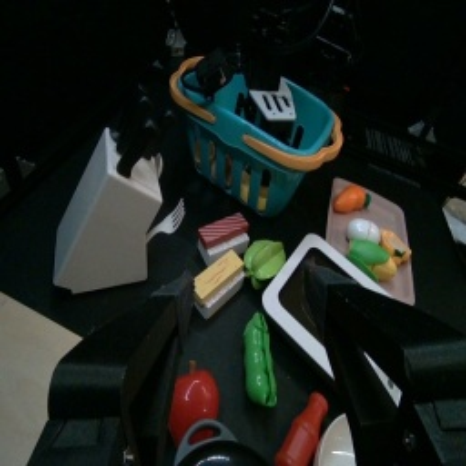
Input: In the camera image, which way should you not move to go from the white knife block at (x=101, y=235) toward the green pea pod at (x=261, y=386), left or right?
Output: left
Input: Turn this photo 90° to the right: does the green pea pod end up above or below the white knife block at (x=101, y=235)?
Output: below
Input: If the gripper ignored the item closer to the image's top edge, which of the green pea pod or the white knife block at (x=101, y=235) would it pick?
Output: the green pea pod
